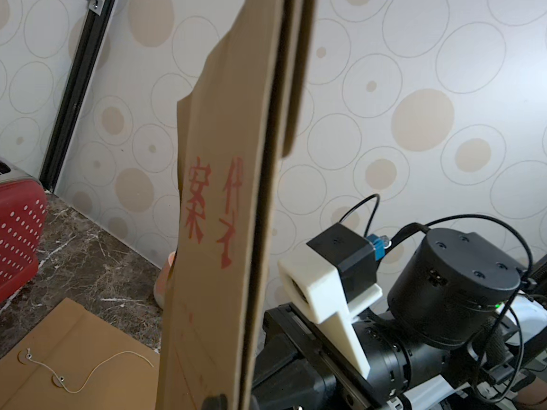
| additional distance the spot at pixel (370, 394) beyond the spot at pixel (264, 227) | 0.124 m. |
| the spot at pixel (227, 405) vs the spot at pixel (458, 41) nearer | The spot at pixel (227, 405). |
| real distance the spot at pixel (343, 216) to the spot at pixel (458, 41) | 0.340 m. |
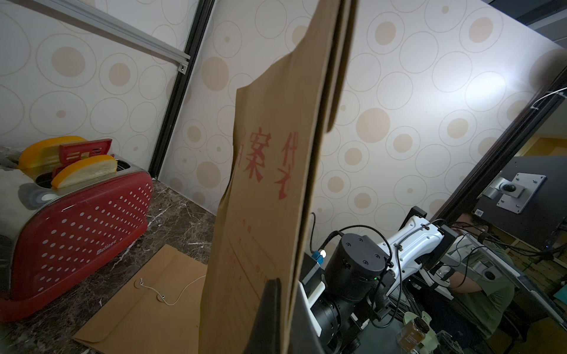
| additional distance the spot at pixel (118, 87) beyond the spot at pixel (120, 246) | 0.084 m. |
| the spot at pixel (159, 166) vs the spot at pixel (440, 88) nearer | The spot at pixel (440, 88). |
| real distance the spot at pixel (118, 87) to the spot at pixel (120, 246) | 0.393 m. |
